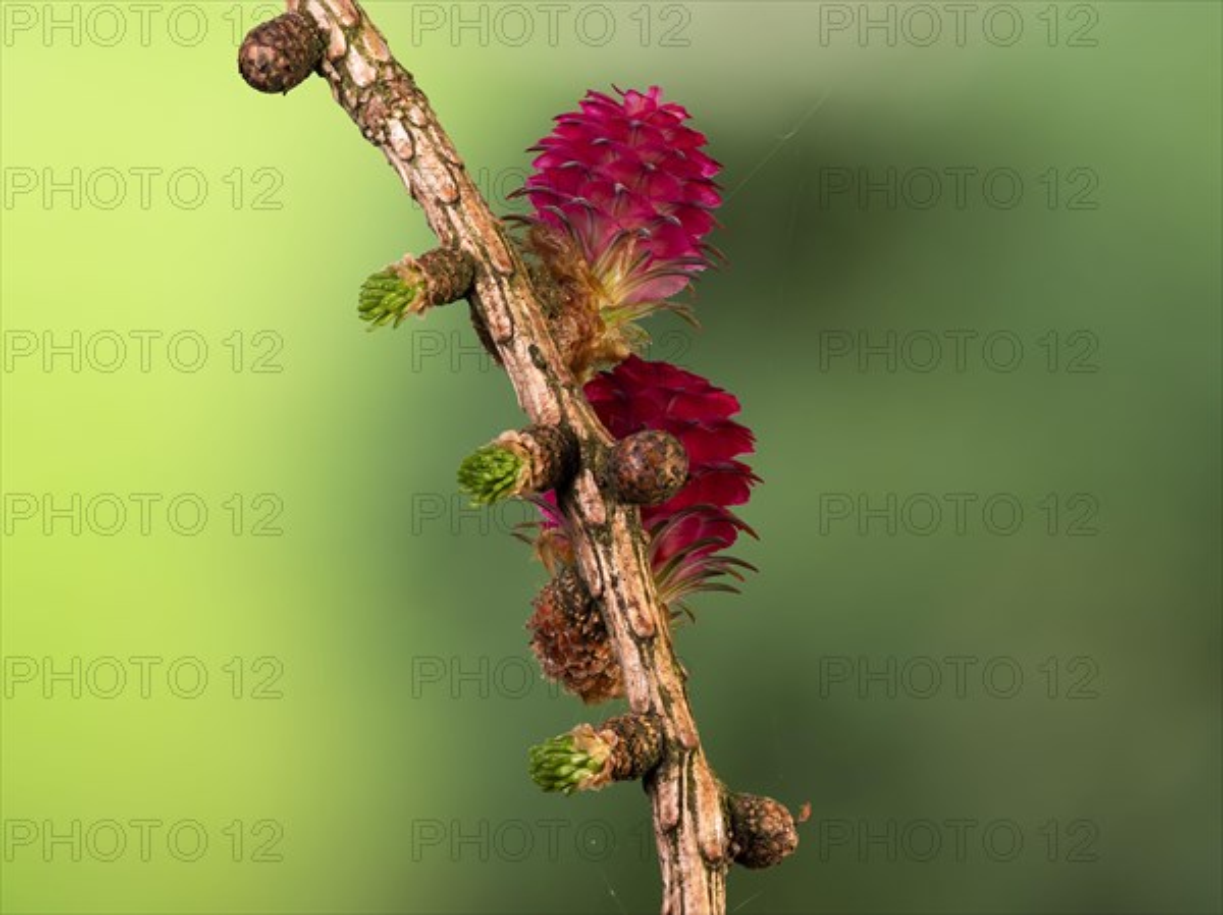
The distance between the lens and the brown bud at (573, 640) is 14.1 cm.
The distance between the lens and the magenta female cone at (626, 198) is 14.2 cm.
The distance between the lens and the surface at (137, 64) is 17.0 cm.
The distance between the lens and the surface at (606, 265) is 14.4 cm.
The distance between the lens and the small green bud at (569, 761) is 13.0 cm.
